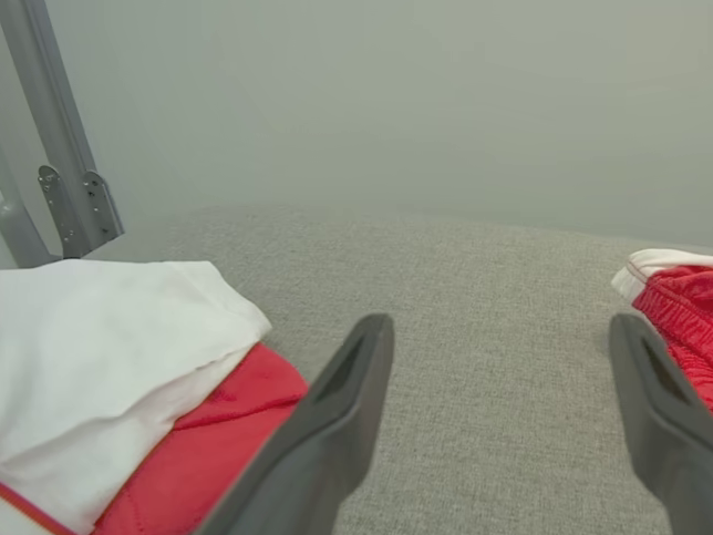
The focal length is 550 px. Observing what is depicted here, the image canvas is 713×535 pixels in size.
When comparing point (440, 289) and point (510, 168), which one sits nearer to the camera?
point (440, 289)

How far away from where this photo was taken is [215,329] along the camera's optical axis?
26.5 centimetres

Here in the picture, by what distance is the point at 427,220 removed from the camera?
439 mm

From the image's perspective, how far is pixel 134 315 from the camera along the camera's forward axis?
25.8 centimetres

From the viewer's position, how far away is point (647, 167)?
0.637 m

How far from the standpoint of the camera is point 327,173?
79.7cm

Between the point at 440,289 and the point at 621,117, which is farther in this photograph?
the point at 621,117

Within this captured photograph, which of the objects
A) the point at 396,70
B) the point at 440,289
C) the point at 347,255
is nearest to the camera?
the point at 440,289

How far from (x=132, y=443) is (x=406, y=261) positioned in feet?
0.655

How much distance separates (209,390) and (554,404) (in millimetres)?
152

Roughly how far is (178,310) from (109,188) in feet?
2.443

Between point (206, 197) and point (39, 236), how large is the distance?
0.720 feet

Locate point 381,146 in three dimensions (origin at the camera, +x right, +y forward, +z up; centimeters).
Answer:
(3.7, 74.8, 16.3)

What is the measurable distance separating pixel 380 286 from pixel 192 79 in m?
0.567

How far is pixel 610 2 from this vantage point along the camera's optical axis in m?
0.569

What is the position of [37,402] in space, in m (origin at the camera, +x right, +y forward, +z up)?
(-0.110, 0.215, -0.048)

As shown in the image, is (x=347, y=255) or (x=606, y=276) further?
(x=347, y=255)

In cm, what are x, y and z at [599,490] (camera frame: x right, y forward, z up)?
(9.5, 19.4, -8.8)

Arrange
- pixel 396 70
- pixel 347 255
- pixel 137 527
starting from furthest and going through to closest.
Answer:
1. pixel 396 70
2. pixel 347 255
3. pixel 137 527

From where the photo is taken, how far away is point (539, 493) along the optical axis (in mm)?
197

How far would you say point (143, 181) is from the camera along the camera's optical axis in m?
0.909

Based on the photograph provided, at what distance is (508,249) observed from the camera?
37.9cm

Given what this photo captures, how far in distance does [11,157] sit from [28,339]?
2.245 feet
